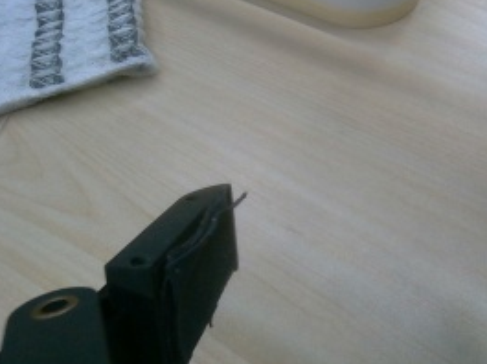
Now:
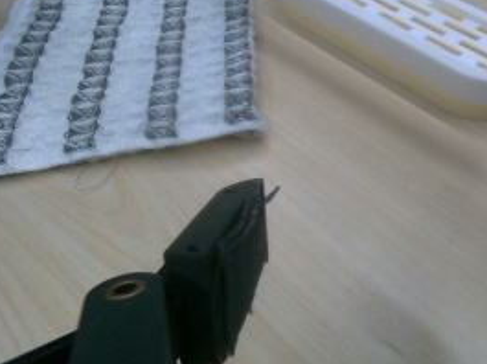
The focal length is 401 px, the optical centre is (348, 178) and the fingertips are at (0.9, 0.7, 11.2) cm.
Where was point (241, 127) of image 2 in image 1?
[129, 63]
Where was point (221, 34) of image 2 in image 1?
out of view
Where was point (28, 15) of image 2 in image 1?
out of view
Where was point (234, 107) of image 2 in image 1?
[119, 46]
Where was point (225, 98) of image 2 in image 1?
[109, 40]
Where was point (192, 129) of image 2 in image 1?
[79, 73]
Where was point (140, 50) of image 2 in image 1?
[18, 11]
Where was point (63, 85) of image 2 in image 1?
out of view
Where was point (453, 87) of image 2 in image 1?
out of view
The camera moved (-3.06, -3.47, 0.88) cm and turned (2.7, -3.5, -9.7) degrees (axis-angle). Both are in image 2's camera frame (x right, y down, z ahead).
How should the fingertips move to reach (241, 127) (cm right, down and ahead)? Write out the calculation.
Same point in image 1: (129, 63)
Lens distortion: small
Corrected for the turn = (129, 63) rotated by (-2.7, 3.5, 9.7) degrees = (182, 55)
Shift in y = 55 − 127 = -72 px
Pixels from centre = 55 − 178 = -123 px
Depth = (focal length × move down − pixels from centre × move ahead) / shift = (401 × (-3.47) − (-123) × 0.88) / (-72) = (-1391.47 − (-108.24)) / (-72) = -1283.23 / (-72) = 17.8 cm
Right of the camera = (x − centre x) × depth / focal length = (241 − 348) × 17.8 / 401 = -4.7 cm
Down from the camera = (y − centre y) × depth / focal length = (127 − 178) × 17.8 / 401 = -2.3 cm
From the fingertips = (right, down, depth) − fingertips = (-4.7, -2.3, 17.8) − (0.9, 0.7, 11.2) = (-5.6, -3.0, 6.6) cm
If I closed now, would that point be between the fingertips? no
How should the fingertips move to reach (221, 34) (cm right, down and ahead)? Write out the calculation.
Same point in image 1: out of view, so can't triangulate
Depth ≈ 21.2 cm
Right of the camera = (x − centre x) × depth / focal length = (221 − 348) × 21.2 / 401 = -6.7 cm
Down from the camera = (y − centre y) × depth / focal length = (34 − 178) × 21.2 / 401 = -7.6 cm
From the fingertips = (right, down, depth) − fingertips = (-6.7, -7.6, 21.2) − (0.9, 0.7, 11.2) = (-7.6, -8.3, 10.0) cm
If I closed now, would that point be between the fingertips? no
